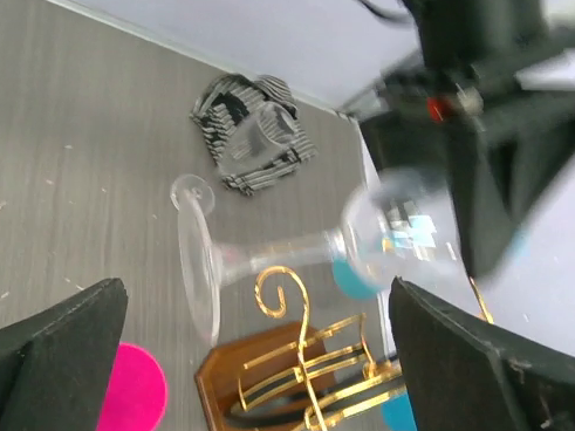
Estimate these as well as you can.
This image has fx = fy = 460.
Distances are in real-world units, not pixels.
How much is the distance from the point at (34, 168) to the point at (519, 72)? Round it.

About 52 cm apart.

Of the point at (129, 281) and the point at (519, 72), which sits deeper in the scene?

I think the point at (129, 281).

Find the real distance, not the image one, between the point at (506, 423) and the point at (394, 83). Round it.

I'd say 20 cm.

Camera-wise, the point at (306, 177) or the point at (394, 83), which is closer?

The point at (394, 83) is closer.

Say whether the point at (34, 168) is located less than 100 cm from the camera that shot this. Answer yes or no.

Yes.

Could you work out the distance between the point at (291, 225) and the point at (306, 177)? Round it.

Best guess: 11 cm.

